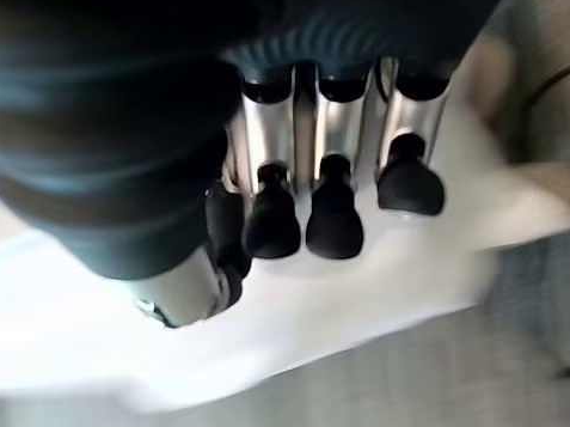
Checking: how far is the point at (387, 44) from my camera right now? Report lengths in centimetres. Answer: 7.1 cm.
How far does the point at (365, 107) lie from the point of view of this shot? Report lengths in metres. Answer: 0.099 m.
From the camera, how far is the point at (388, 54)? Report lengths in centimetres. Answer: 7.4 cm.
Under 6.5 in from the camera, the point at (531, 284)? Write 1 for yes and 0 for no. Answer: 0
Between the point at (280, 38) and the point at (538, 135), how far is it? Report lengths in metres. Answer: 0.413 m.
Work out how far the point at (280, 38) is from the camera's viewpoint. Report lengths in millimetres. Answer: 69 mm.
